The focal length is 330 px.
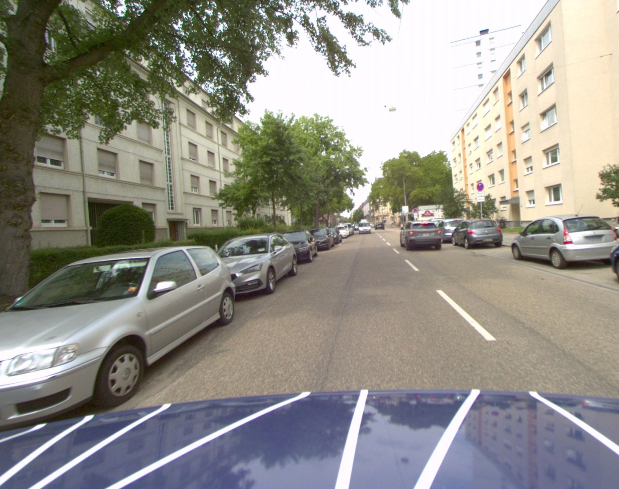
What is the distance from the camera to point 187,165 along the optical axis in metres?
31.0

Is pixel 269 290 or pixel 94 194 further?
pixel 94 194

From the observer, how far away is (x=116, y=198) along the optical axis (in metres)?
22.8

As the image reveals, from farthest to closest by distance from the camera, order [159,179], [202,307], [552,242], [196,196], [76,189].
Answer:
[196,196] → [159,179] → [76,189] → [552,242] → [202,307]

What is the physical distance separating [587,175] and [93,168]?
29705 millimetres

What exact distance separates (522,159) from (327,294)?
26379 millimetres

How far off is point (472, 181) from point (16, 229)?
45.3m

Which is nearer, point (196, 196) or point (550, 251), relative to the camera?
point (550, 251)

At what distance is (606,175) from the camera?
14.5 metres

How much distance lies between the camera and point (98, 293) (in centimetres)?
530

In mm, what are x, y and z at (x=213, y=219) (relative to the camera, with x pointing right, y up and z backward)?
(-9308, 2597, -35341)

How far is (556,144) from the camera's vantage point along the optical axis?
1965cm

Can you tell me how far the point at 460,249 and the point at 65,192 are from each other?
20840 millimetres

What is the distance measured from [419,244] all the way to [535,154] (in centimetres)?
1649

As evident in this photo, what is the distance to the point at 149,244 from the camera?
617 inches

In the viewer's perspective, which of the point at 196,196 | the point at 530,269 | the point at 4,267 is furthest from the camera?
the point at 196,196

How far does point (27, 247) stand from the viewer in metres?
8.42

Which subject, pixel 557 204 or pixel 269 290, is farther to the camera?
pixel 557 204

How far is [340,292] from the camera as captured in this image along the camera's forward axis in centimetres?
799

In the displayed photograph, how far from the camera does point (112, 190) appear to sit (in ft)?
73.8

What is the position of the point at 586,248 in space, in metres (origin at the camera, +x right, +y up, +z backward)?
(7.28, -0.13, -7.56)

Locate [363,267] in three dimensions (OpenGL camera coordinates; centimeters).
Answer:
(205, -83, -1190)

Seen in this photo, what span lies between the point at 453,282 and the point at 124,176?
22480 mm
